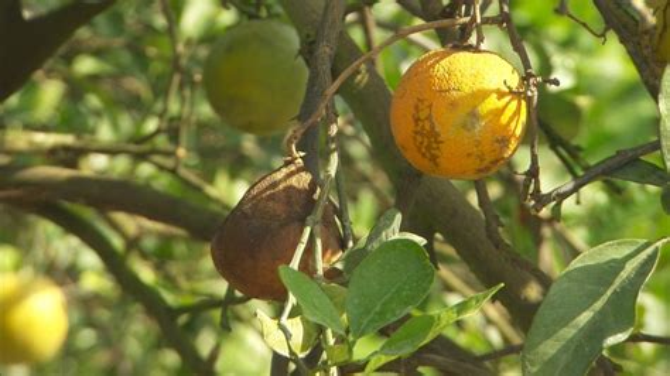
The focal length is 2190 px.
Input: Please tell me how long the green leaf seen at (426, 328) is. Report lengths in mm. Number only.
Output: 69
Input: At what distance from the camera does the tree branch seen at (594, 174) appear in mm? Number only.
Output: 1099
Input: 130 mm wide hole, the orange citrus fruit seen at (458, 113) pass or not
Output: Yes
Input: Before the grasp: does the green unripe citrus fruit seen at (256, 77) fit within a 170 mm grip aperture?
Output: Yes
Input: How wide is the shriveled fruit seen at (272, 232) from the gripper's point of view in mm? Number only.
Output: 64
Input: The tree branch seen at (594, 174) — how wide is it in reality in mm? Number only.
Output: 6
